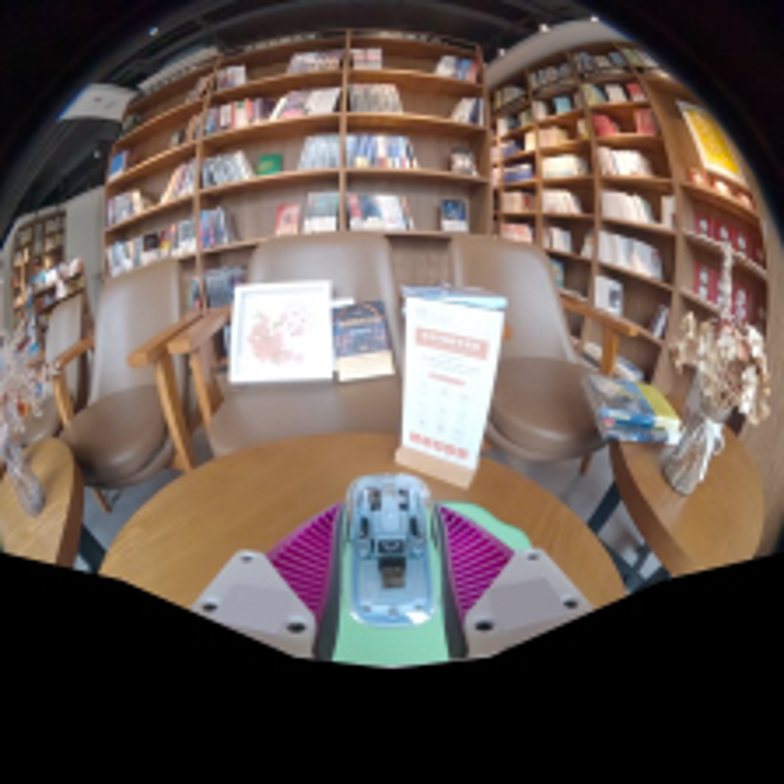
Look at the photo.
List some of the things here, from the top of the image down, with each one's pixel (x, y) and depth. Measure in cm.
- stacked book: [362, 152]; 131.0 cm
- stacked book: [320, 152]; 127.7 cm
- stacked book: [561, 166]; 178.8 cm
- stacked book: [218, 169]; 118.2 cm
- stacked book: [369, 211]; 151.2 cm
- brown leather chair: [351, 264]; 88.0 cm
- white framed picture: [281, 330]; 81.6 cm
- brown leather chair: [540, 411]; 70.4 cm
- stacked book: [631, 411]; 43.0 cm

